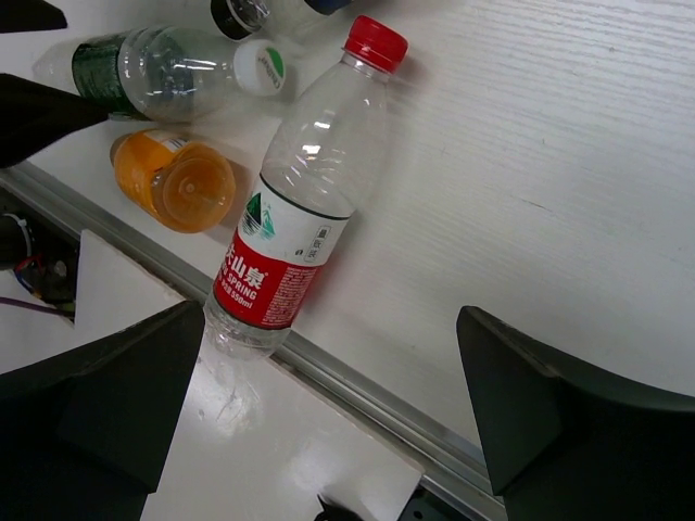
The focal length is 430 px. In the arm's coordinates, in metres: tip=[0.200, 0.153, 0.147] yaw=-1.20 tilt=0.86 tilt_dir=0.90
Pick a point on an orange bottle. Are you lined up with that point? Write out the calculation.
Orange bottle: at (175, 176)
Where the gripper would land if it went straight down: (448, 261)
Gap right in the picture: about -0.170 m
Gap up in the picture: about 0.052 m
Picture right, in the arm's axes = (cos(yaw), sin(yaw)) = (cos(-1.20), sin(-1.20)) = (0.362, -0.932)
Picture up, in the arm's axes = (-sin(yaw), cos(yaw)) = (0.932, 0.362)
Move = gap right * picture right + gap up * picture up = -0.170 * (0.362, -0.932) + 0.052 * (0.932, 0.362) = (-0.013, 0.177) m
New position = tip + move = (0.200, 0.153) + (-0.013, 0.177) = (0.187, 0.330) m
Length of the move = sqrt((-0.013)^2 + 0.177^2) = 0.177 m
Lined up (within 0.02 m)? 0.177 >= 0.02, so no
